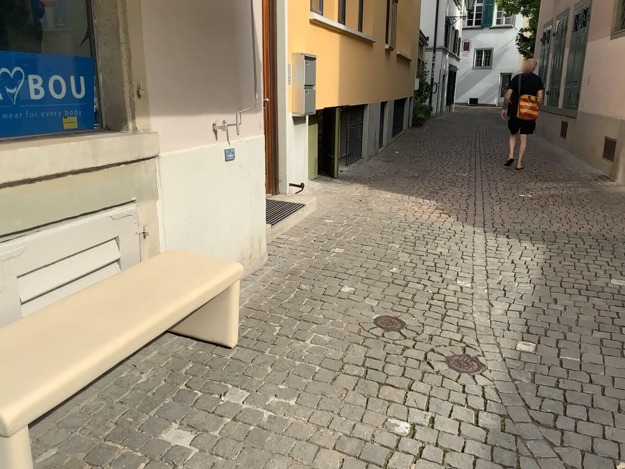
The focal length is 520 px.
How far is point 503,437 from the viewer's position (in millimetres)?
2227

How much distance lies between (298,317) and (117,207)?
1260 mm

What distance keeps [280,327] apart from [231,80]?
159 cm

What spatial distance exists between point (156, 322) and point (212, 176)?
1391mm

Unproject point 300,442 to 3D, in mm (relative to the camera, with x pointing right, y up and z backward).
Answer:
(-28, -840, -2104)

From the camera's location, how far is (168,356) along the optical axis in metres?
2.67

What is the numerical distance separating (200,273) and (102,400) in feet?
2.30

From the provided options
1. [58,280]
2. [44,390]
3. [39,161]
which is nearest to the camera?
[44,390]

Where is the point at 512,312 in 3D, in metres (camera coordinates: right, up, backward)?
(1.35, -0.51, -3.41)

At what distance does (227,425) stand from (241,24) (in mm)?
2463

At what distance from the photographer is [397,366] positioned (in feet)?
8.87

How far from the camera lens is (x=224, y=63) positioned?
323 centimetres

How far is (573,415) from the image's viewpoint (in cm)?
238

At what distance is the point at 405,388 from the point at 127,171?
67.8 inches

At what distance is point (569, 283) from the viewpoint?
12.7 feet

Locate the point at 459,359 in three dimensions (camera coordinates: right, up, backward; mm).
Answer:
(822, -673, -2814)

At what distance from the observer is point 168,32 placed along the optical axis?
2.69 meters

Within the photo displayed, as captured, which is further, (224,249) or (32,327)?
(224,249)

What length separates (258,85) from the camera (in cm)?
370

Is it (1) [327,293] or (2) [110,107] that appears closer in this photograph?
(2) [110,107]

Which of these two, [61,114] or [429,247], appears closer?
[61,114]

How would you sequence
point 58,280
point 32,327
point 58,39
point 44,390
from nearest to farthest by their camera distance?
point 44,390 → point 32,327 → point 58,280 → point 58,39

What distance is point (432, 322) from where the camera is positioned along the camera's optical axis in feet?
10.6
